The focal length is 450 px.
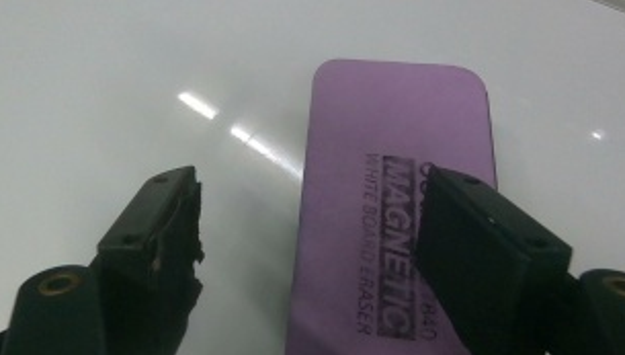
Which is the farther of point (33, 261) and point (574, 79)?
point (574, 79)

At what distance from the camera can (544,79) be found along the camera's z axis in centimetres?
17.1

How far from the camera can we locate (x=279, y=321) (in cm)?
13.1

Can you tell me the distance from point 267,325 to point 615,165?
0.411ft

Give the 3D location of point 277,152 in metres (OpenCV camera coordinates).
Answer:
(-0.012, -0.008, 0.154)

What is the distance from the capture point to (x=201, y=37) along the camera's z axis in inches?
6.87

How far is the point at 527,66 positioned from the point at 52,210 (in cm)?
17.7

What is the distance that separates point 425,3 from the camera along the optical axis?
0.185 metres

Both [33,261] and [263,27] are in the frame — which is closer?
[33,261]

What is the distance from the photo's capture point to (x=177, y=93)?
0.535ft

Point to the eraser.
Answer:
[394, 241]

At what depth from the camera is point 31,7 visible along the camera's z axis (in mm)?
180

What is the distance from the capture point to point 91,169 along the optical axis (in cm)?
14.8

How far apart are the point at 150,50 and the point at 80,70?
0.093 feet

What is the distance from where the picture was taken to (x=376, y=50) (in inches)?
6.85

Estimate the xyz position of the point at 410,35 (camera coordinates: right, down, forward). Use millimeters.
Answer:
(38, -55, 178)

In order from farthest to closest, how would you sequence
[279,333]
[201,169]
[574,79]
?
1. [574,79]
2. [201,169]
3. [279,333]

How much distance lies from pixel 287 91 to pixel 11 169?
0.338 ft
